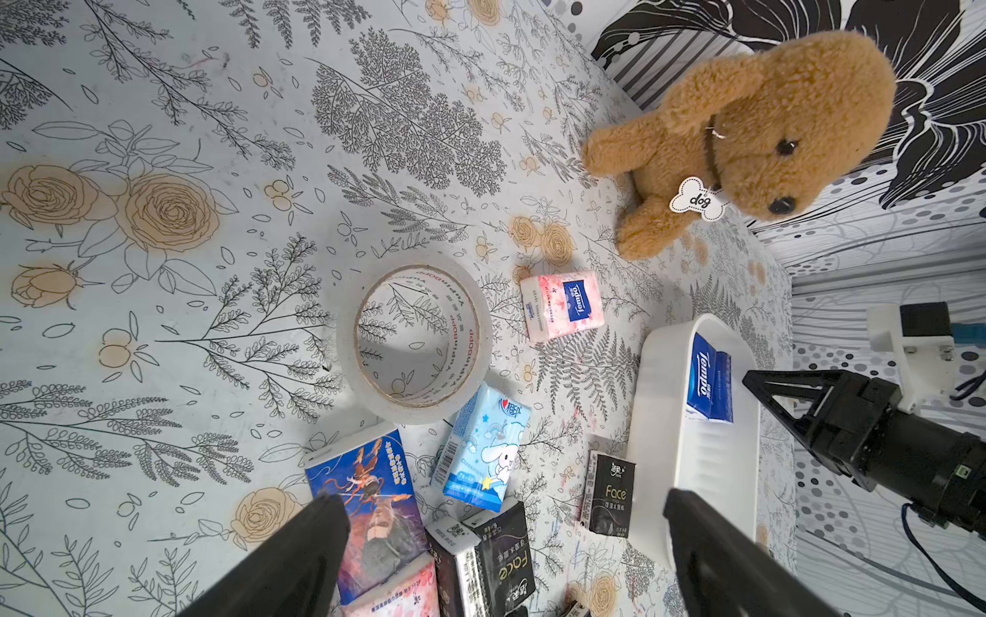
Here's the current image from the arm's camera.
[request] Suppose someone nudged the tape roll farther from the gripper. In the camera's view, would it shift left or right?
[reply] left
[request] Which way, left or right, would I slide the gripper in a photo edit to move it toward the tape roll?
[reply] left
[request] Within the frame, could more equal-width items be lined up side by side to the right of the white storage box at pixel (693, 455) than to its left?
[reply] no
